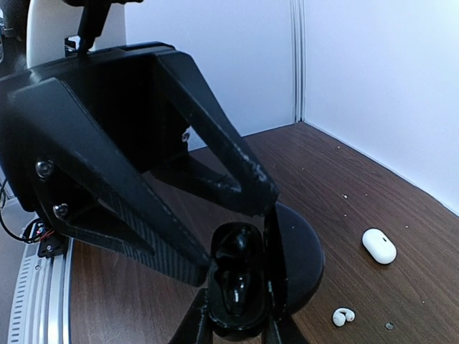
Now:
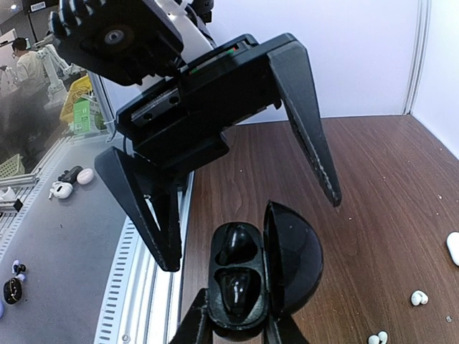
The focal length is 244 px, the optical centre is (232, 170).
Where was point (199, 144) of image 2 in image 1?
moved
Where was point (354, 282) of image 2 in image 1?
hidden
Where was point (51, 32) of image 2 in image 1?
moved
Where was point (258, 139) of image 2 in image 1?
hidden
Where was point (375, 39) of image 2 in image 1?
[248, 53]
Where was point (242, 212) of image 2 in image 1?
[121, 266]
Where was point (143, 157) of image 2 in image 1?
moved
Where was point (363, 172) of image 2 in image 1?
hidden
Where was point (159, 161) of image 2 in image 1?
moved
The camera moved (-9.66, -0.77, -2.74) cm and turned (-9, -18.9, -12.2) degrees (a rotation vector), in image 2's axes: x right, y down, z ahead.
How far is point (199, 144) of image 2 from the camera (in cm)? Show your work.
In image 1: it moved, so can't triangulate
Depth ≈ 16.3 cm
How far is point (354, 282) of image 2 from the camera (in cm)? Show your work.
In image 1: hidden, so can't triangulate
Depth ≈ 30.1 cm
